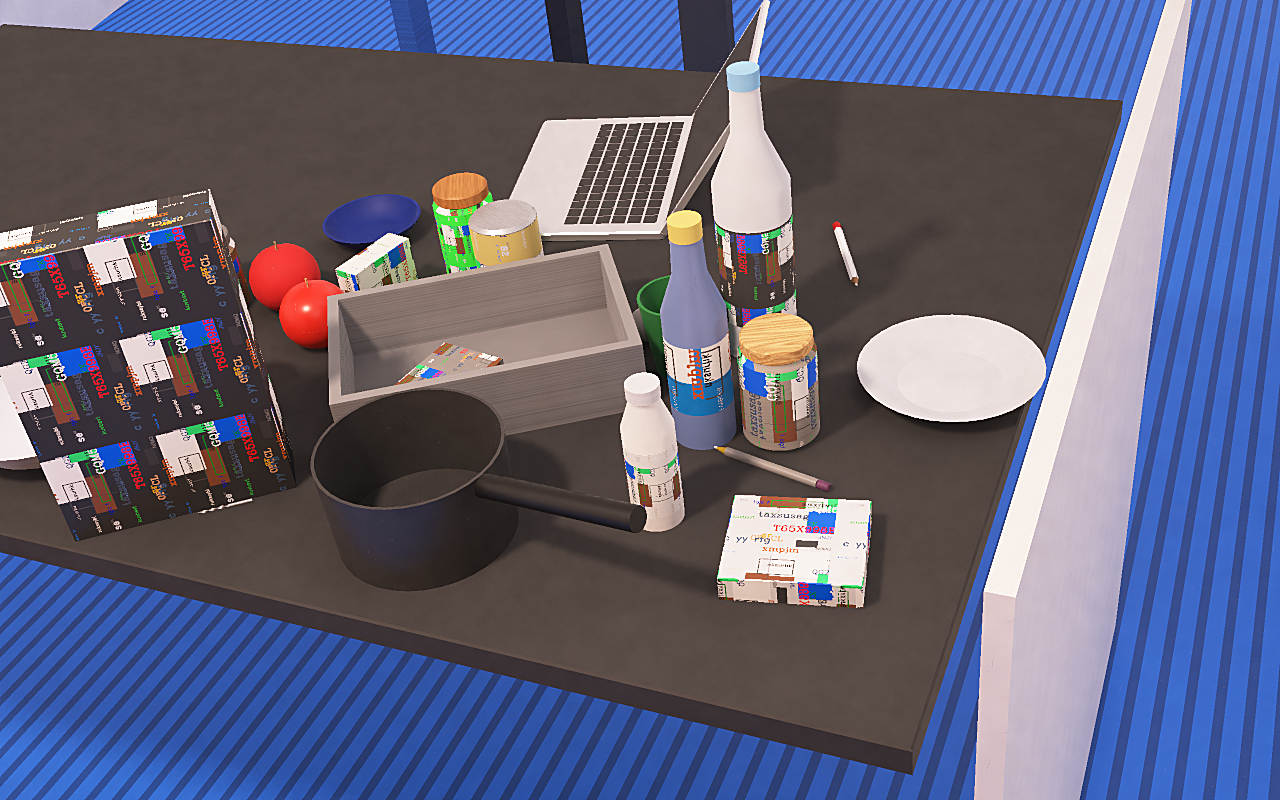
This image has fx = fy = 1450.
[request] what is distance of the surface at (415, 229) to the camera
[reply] 177 cm
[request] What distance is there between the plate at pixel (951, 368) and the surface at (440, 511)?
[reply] 53 cm
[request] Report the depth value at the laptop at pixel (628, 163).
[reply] 183 cm
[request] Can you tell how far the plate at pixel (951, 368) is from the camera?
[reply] 142 cm
